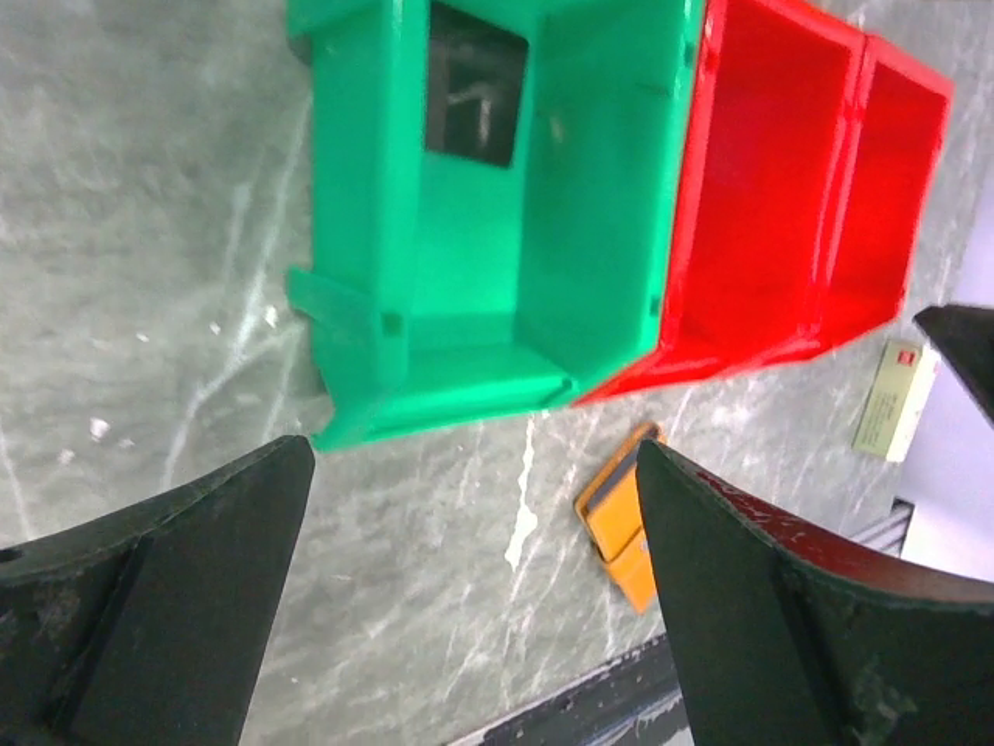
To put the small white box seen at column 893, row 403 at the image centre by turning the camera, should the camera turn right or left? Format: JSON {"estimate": "right"}
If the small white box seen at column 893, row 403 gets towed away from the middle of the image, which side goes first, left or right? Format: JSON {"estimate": "right"}
